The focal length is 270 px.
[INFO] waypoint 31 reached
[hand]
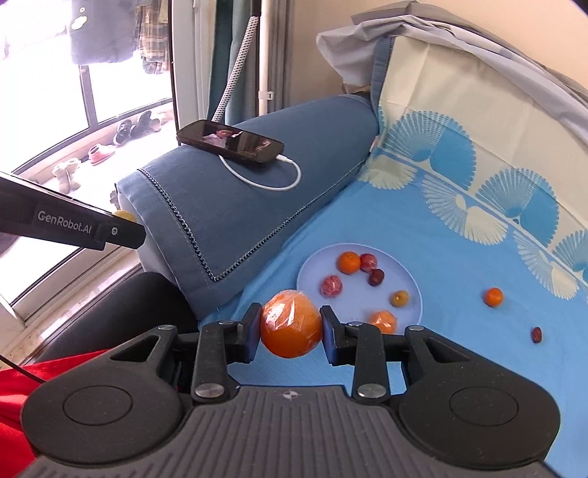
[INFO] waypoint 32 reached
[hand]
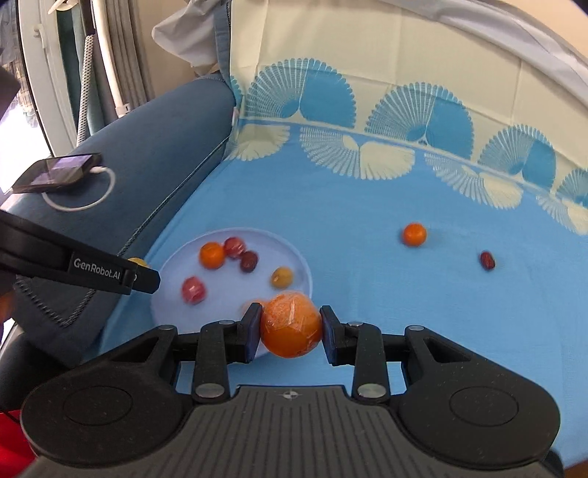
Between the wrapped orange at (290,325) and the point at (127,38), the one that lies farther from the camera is the point at (127,38).
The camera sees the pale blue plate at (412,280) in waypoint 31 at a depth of 16.8 inches.
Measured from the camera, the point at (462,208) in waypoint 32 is 18.4 inches away.
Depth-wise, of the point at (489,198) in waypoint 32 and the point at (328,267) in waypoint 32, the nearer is the point at (328,267) in waypoint 32.
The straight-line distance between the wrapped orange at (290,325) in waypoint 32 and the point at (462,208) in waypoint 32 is 19.6 inches.
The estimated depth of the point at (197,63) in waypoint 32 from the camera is 24.1 inches.
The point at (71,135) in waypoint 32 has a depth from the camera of 29.8 inches.
